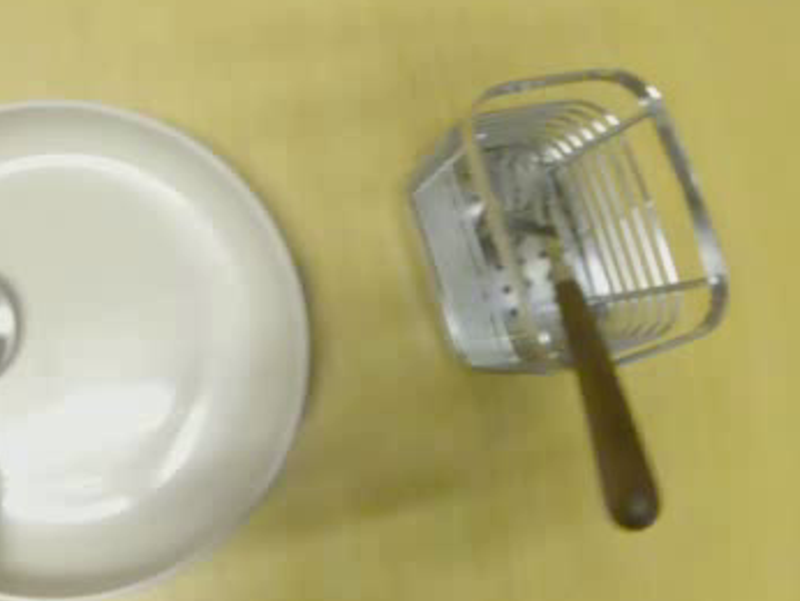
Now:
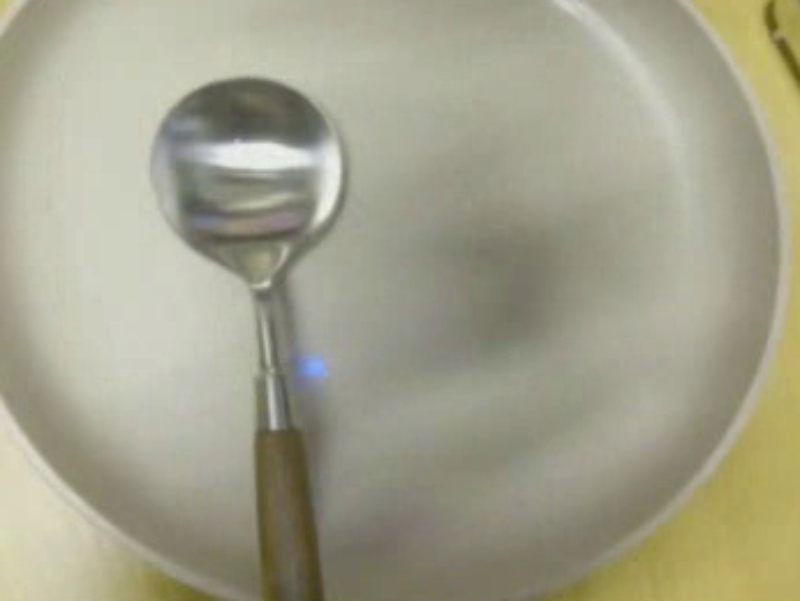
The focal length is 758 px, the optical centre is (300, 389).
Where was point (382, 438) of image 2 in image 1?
[24, 501]
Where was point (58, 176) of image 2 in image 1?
out of view
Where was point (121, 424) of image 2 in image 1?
out of view
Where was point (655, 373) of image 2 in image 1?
[200, 481]
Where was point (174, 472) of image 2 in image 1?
out of view
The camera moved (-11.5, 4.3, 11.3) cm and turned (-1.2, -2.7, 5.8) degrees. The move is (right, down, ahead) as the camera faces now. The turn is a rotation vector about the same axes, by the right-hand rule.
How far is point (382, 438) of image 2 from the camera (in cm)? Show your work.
Match in image 1: (24, 501)
Lens distortion: too large to triangulate
Estimated depth ≈ 19.0 cm
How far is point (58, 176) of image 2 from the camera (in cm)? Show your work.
Match in image 1: out of view, so can't triangulate
Estimated depth ≈ 18.1 cm
